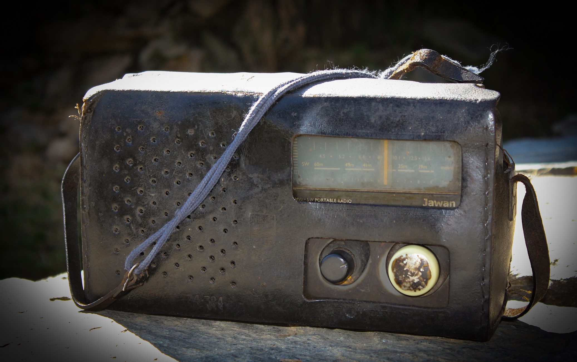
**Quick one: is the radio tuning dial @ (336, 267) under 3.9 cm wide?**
yes

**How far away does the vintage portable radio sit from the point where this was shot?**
45.3 cm

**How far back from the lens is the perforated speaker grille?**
46.7 cm

